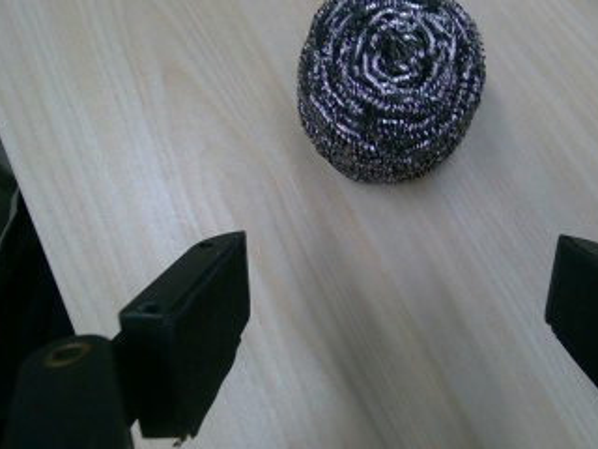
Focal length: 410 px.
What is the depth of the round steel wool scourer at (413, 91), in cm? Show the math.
True size ≈ 5.6 cm
Opposite edges: (298, 91), (481, 91)
Size in pixels = 481 - 298 = 183 px
Distance = focal length · true size / size in pixels = 410 · 5.6 / 183 = 12.5 cm
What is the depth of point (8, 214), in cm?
25.0
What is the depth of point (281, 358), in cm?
13.9
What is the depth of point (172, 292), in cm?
6.9
